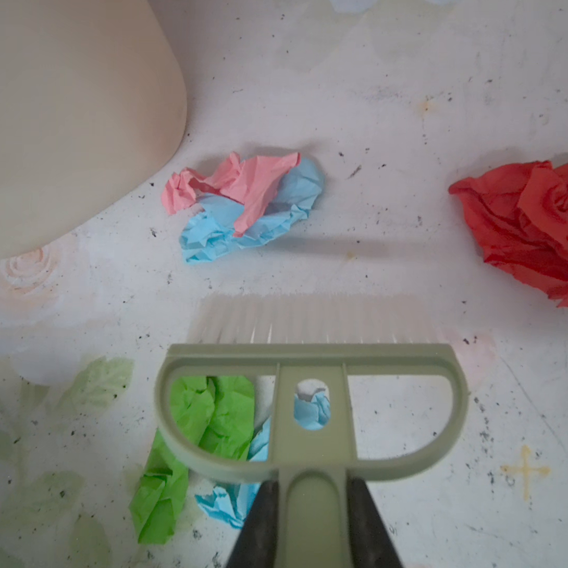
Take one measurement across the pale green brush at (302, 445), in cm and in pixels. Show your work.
Physical size ~ 7.8 cm
Opposite edges: (166, 445), (453, 445)
Size in pixels = 453 - 166 = 287 px
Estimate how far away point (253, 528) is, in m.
0.07
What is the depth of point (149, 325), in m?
0.22
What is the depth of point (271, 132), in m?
0.23
